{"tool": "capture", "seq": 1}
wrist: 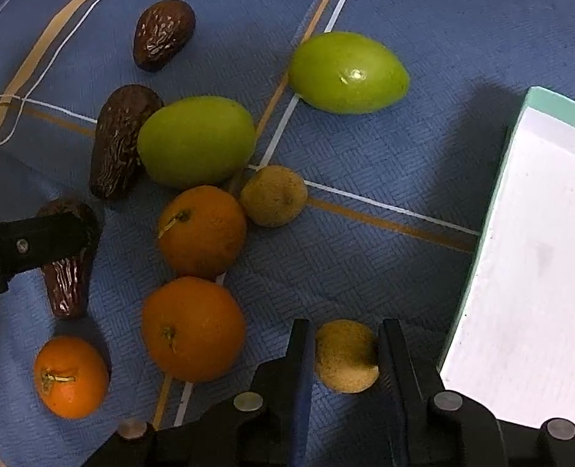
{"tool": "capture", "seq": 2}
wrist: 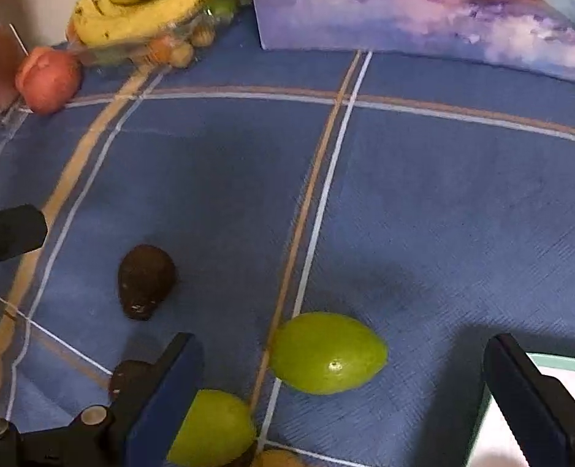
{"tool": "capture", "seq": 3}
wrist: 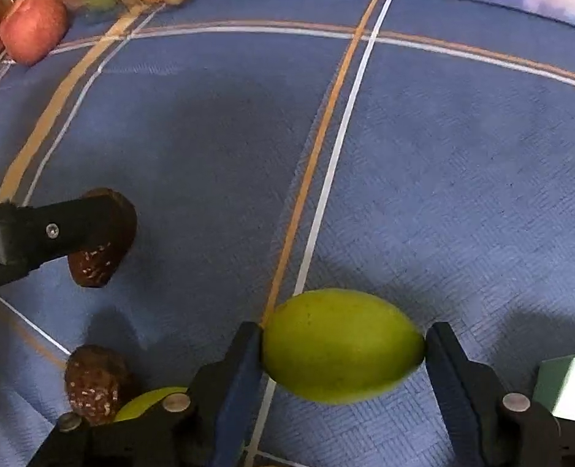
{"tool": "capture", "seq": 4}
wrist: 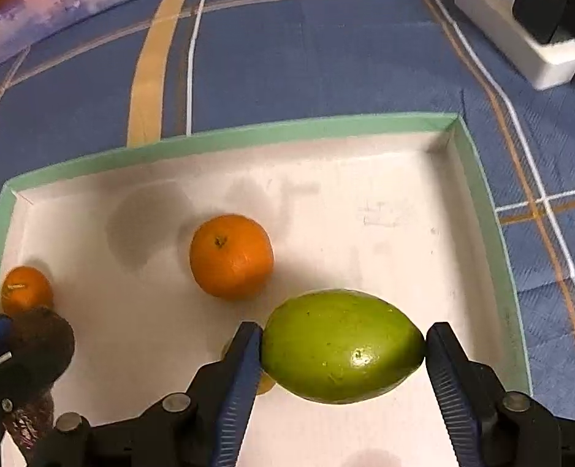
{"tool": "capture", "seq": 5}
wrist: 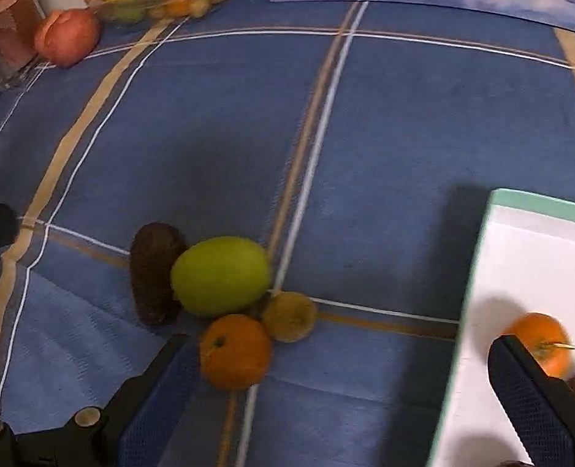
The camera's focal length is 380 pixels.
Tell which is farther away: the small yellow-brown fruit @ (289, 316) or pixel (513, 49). pixel (513, 49)
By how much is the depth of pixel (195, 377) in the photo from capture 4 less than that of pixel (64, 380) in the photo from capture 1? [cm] 3.3
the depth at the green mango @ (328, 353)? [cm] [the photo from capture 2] 15.4
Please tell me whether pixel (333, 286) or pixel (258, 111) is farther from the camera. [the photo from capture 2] pixel (258, 111)
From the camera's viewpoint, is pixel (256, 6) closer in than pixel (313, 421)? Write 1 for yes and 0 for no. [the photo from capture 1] 0
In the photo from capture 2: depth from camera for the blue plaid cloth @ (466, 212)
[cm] 19.6
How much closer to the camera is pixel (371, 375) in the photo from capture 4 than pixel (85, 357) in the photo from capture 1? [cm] 3.7
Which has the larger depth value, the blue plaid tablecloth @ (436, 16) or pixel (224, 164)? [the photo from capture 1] blue plaid tablecloth @ (436, 16)
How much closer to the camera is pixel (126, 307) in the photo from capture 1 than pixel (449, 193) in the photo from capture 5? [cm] 4.4
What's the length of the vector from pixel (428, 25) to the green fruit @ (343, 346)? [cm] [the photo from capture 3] 20.3
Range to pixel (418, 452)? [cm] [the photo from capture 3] 11.7
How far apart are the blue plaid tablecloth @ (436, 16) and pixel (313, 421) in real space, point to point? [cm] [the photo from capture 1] 21.6
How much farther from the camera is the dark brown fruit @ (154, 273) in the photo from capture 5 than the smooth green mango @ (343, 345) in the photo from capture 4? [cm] 9.3
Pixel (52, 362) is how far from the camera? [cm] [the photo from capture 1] 12.6
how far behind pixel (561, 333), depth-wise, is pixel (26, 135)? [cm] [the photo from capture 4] 11.0
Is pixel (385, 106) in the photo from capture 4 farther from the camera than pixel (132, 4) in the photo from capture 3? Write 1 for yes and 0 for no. 0
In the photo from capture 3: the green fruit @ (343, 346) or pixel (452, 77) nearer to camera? green fruit @ (343, 346)
